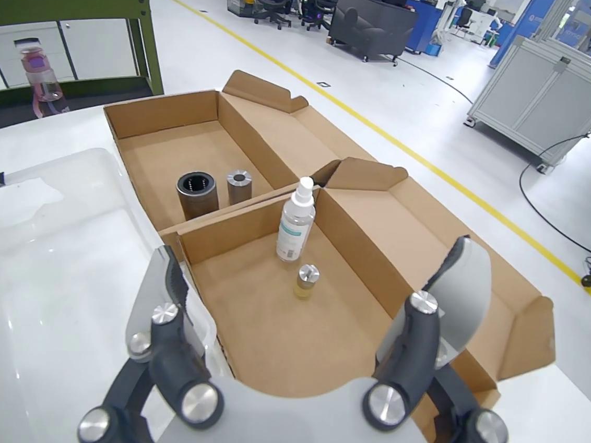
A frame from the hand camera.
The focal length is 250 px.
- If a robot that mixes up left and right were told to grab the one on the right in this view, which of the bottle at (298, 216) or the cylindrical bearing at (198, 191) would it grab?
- the cylindrical bearing
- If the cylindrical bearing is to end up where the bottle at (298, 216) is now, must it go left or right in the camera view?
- right
